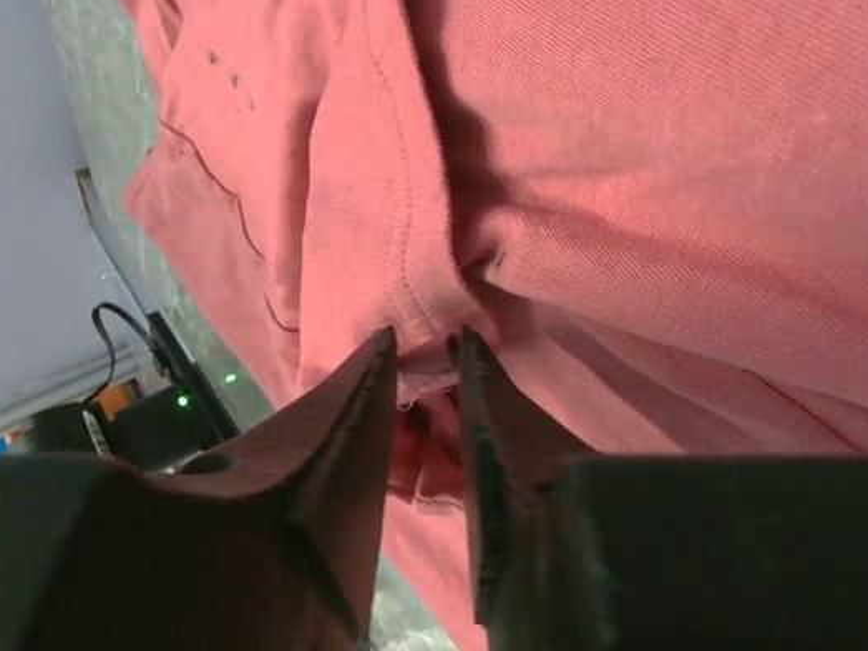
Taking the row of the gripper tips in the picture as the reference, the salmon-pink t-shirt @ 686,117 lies above it.
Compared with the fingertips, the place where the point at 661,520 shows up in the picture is lower.
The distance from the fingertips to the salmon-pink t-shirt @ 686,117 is 7.9 centimeters.
